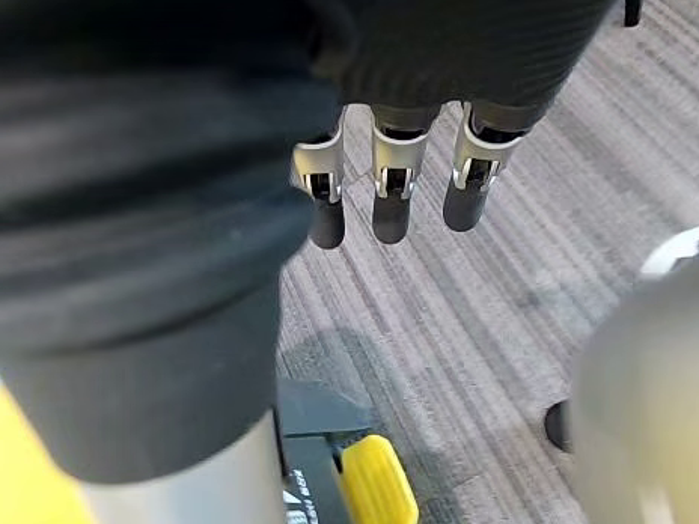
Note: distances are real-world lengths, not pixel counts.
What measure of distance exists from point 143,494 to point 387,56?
0.069 meters

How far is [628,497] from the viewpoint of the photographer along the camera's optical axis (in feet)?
0.435

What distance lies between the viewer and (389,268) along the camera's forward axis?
2.235 feet

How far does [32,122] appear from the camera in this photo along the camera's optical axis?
4.1cm

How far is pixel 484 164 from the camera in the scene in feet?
0.476

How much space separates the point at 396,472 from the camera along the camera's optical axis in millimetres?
560

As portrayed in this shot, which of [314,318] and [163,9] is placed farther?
[314,318]

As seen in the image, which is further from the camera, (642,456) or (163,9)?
(642,456)

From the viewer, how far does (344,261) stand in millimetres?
723

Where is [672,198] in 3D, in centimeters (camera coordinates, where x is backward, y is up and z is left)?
(-52.7, 7.6, -38.2)

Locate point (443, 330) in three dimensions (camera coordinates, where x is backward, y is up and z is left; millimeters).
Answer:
(-618, -94, -128)

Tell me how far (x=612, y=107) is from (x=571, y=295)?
0.837ft

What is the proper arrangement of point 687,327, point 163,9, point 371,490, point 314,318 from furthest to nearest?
point 314,318
point 371,490
point 687,327
point 163,9

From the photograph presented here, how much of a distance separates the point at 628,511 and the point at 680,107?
587mm

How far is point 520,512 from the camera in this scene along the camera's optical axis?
52.3 cm

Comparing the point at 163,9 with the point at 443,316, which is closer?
the point at 163,9

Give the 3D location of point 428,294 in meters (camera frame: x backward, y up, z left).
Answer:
(-0.642, -0.046, -0.112)

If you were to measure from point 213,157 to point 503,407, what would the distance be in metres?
0.583

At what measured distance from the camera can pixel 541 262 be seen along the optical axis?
1.900ft

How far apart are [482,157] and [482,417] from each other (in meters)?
0.501

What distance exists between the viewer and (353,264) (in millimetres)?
714

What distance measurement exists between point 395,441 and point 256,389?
600 millimetres

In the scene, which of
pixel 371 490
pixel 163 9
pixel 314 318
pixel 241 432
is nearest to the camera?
pixel 163 9
